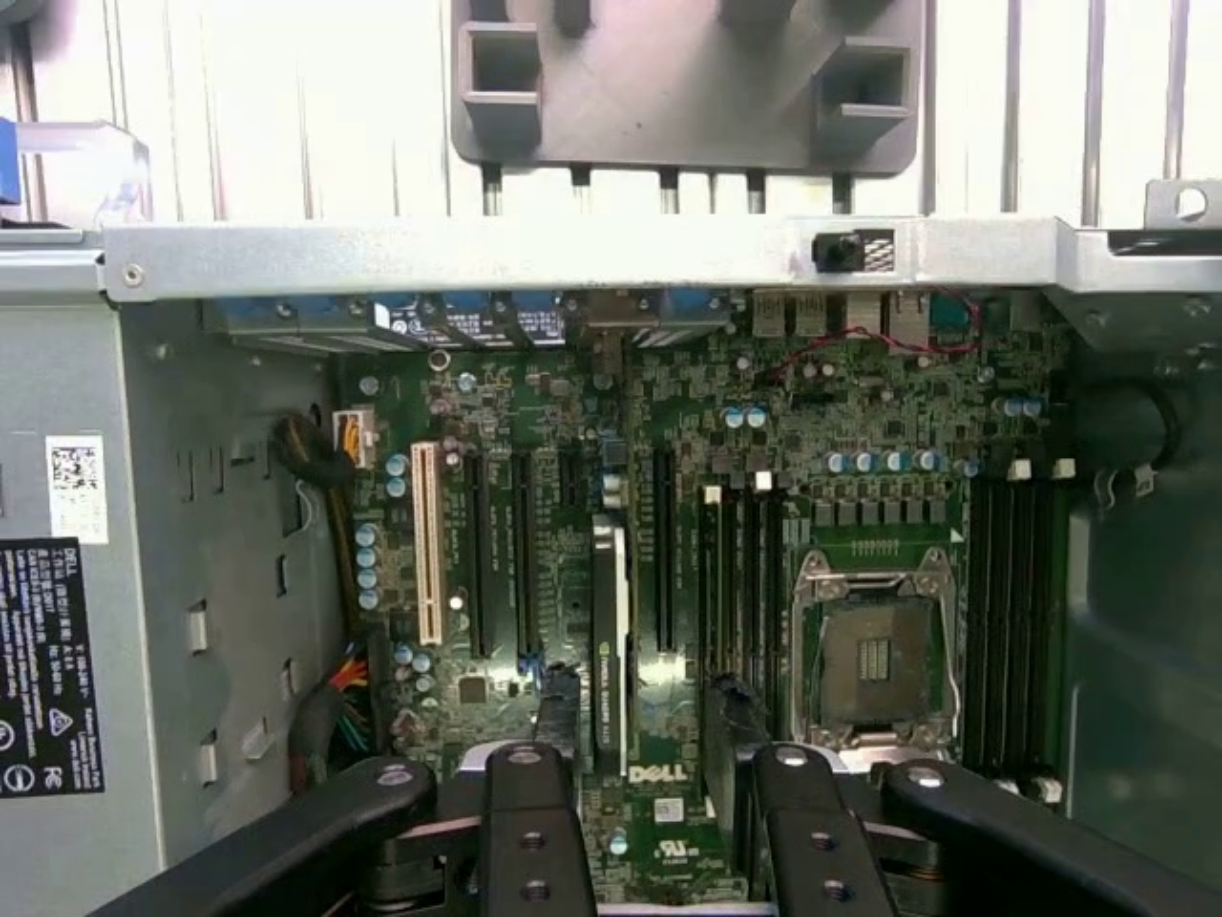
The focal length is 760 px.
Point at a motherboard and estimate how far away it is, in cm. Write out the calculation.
Location: (652, 514)
Opposite edges: (360, 601), (973, 593)
Size in the image = √((973 - 360)² + (601 - 593)²) = 613 px
True size ≈ 27.4 cm
Depth = focal length · true size / size in the image = 760 · 27.4 / 613 = 34.0 cm
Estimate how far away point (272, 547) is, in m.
0.260
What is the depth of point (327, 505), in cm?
31.6
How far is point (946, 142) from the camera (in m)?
0.345
